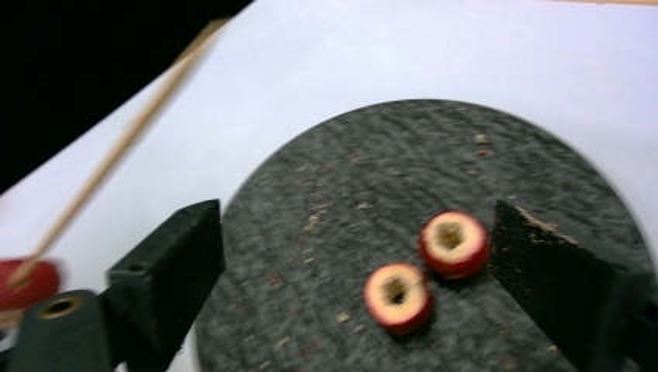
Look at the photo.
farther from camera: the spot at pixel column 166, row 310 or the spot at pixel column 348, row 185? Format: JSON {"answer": "spot at pixel column 348, row 185"}
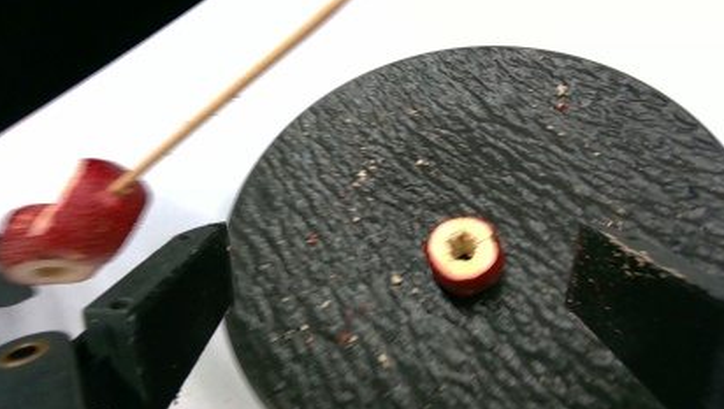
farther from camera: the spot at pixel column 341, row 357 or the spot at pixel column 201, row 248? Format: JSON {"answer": "spot at pixel column 341, row 357"}
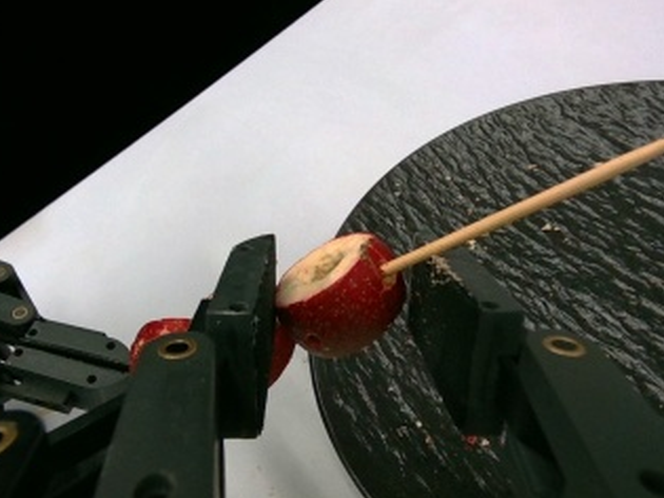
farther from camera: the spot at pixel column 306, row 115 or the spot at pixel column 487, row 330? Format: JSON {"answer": "spot at pixel column 306, row 115"}
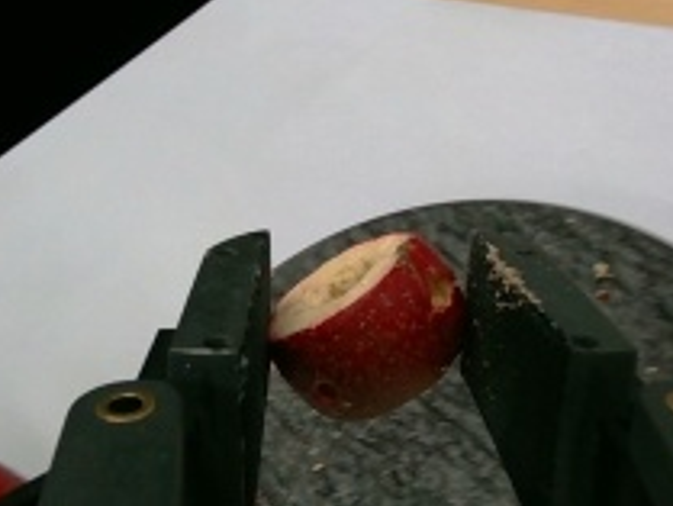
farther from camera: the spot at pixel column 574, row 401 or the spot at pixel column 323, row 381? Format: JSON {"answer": "spot at pixel column 323, row 381"}
